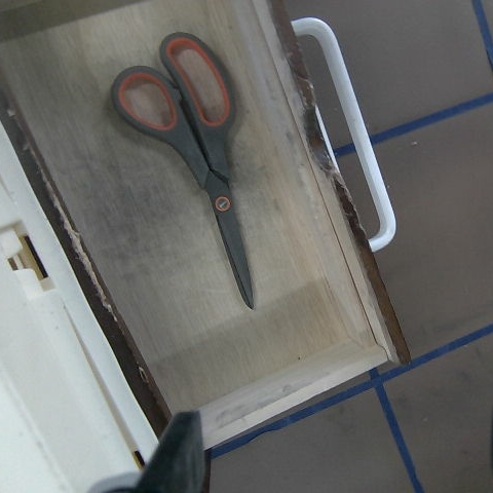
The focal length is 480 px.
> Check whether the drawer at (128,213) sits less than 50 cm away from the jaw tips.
yep
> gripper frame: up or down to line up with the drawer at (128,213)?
up
